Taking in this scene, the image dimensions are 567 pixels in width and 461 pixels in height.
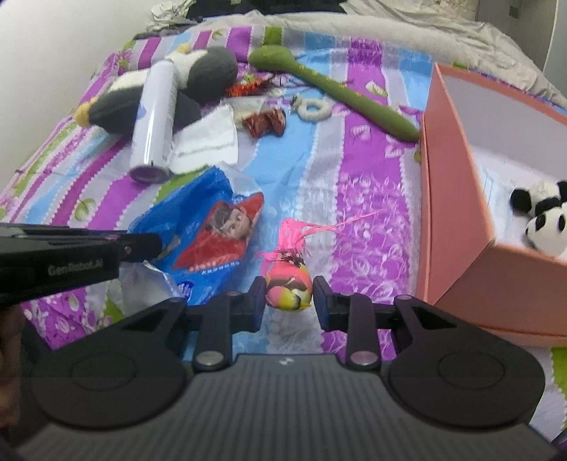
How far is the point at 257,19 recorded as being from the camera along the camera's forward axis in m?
0.558

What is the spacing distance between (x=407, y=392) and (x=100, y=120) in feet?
1.628

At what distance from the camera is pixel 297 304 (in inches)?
5.45

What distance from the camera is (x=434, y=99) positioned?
259 mm

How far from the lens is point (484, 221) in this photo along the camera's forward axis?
0.102 m

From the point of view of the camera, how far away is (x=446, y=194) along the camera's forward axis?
0.589ft

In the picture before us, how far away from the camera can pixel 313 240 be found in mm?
248

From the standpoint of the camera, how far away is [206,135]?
0.366m

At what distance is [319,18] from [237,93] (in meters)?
0.383

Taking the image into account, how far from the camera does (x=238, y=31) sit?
0.551 m

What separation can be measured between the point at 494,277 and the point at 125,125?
0.510 m

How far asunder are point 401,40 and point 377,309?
2.141 ft

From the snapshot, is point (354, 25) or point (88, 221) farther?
point (354, 25)

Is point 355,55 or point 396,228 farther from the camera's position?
point 355,55

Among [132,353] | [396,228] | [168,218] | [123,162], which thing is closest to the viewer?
[132,353]

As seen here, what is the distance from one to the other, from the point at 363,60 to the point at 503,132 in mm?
349

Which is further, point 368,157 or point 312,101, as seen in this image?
point 312,101

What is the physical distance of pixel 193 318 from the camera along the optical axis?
0.282 ft

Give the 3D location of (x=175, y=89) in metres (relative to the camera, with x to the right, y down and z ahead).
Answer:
(-0.177, -0.209, 0.355)

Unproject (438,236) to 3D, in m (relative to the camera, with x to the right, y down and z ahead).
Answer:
(0.118, 0.012, 0.180)

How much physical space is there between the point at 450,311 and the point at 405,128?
273mm

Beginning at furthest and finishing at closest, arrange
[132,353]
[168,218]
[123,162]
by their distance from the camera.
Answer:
1. [123,162]
2. [168,218]
3. [132,353]

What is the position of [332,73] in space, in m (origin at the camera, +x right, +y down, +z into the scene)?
(0.092, -0.303, 0.475)
